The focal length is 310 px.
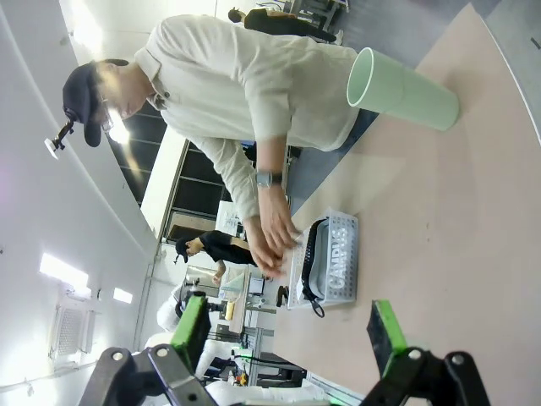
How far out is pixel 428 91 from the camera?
32.0cm

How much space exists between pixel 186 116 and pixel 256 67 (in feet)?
0.945

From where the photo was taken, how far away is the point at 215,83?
0.706 m

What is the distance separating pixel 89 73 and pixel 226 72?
34.8 centimetres

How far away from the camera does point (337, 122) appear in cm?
79.7

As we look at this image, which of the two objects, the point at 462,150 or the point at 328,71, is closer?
the point at 462,150

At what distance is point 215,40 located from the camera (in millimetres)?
598

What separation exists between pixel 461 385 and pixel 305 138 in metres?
0.820

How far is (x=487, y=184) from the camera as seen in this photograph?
0.291 m

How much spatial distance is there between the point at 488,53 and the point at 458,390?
395 millimetres

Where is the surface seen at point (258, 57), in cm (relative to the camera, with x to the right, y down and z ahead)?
(-1.6, -33.0, 60.3)

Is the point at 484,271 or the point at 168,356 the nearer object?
the point at 168,356

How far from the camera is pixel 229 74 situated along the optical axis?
0.647 meters

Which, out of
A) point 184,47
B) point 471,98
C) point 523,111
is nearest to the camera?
point 523,111

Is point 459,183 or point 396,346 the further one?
point 459,183

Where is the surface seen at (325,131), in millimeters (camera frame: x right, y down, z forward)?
(162, -223, 816)

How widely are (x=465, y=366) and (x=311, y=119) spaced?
2.522ft

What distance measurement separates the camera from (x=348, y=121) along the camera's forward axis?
801mm

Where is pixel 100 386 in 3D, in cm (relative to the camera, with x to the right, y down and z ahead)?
(-5.2, 5.5, 7.6)

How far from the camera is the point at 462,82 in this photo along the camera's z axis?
0.336 m

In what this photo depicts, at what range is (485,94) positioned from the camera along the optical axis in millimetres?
290

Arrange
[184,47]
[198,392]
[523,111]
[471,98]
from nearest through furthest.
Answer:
[198,392]
[523,111]
[471,98]
[184,47]

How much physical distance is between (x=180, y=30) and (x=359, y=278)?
66.6 centimetres
